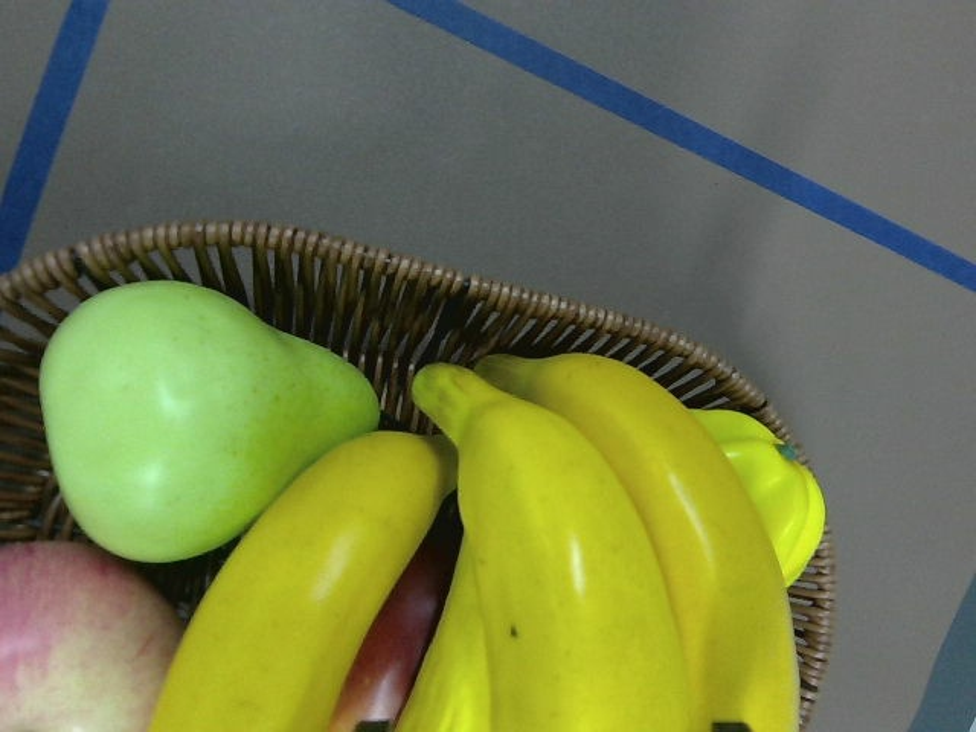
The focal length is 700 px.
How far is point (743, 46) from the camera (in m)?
0.253
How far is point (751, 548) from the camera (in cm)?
15.3
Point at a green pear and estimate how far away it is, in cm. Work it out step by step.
Position in the image: (185, 407)
Edges: (100, 293), (264, 505)
Apparent span = √((264 - 100)² + (505 - 293)²) = 268 px
Real span ≈ 6.5 cm
Distance = focal length · real span / apparent span = 700 · 6.5 / 268 = 17.0 cm
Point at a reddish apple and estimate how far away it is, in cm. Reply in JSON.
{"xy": [89, 633], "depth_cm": 16.8}
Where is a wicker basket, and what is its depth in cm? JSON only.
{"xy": [398, 313], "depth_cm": 21.5}
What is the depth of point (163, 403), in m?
0.158
